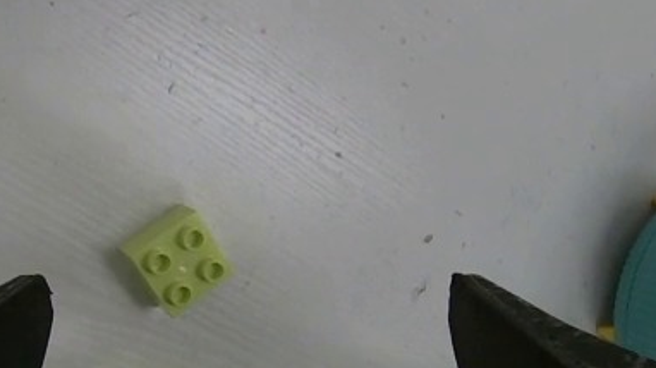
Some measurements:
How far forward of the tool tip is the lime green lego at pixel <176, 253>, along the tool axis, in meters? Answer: roughly 0.072 m
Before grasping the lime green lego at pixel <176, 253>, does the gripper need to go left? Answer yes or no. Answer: yes
